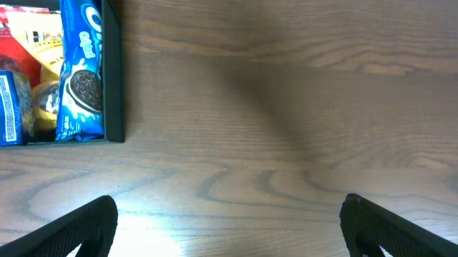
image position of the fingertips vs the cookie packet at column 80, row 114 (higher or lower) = lower
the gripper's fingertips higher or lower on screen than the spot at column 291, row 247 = higher
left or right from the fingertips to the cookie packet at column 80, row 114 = left
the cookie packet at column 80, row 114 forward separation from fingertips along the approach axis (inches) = 5.7
